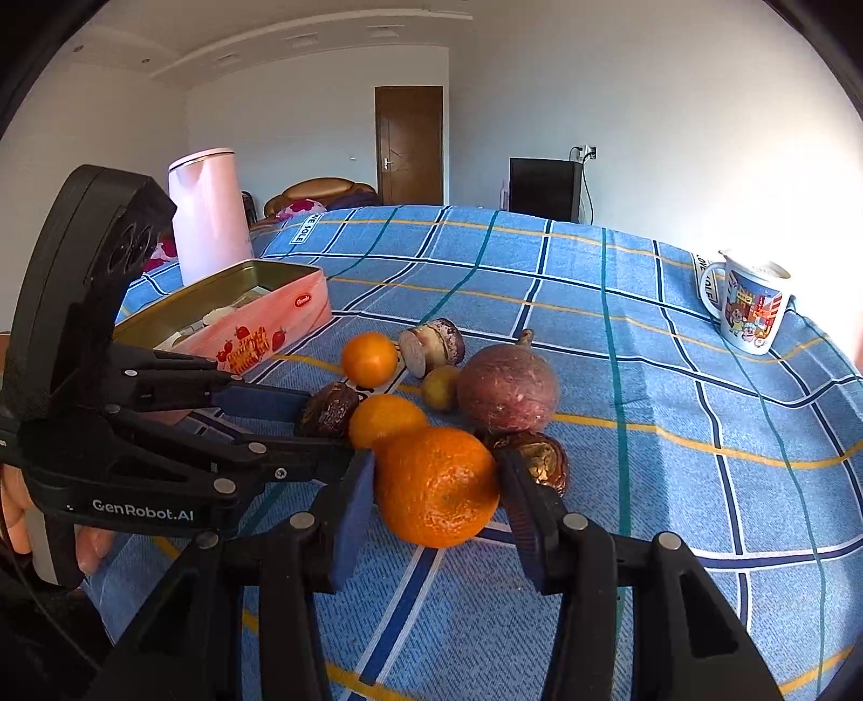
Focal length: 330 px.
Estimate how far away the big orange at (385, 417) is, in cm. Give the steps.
Physical size ≈ 3.3 cm
Endpoints: (348, 436), (413, 404)
Size in the image = √((413 - 348)² + (436 - 404)²) = 72 px
Distance from the camera = focal length · physical size / size in the image = 330 · 3.3 / 72 = 15.1 cm
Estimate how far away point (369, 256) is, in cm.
43.1
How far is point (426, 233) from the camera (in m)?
0.438
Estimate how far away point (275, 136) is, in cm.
305.1
